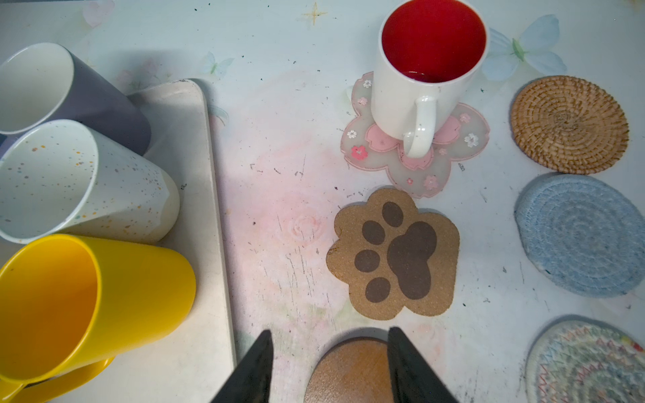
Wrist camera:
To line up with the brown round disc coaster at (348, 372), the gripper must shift right.
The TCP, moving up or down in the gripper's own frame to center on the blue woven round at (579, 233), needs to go 2.5 cm down.
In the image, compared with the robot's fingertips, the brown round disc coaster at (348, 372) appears lower.
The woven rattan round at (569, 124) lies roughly 32.1 cm from the fingertips.
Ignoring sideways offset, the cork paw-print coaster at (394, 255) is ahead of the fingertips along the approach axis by 11.9 cm.
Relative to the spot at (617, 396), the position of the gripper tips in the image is higher.
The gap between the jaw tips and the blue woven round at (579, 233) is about 26.5 cm.
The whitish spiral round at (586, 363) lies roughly 24.3 cm from the fingertips.
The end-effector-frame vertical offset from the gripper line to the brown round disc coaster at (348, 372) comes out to 11.8 cm down.
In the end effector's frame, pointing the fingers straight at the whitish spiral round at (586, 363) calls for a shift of 21.5 cm right and 10.1 cm down.
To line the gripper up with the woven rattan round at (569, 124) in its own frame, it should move 25.3 cm right and 5.7 cm up.
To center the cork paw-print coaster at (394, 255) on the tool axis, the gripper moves 6.6 cm right and 5.0 cm down.
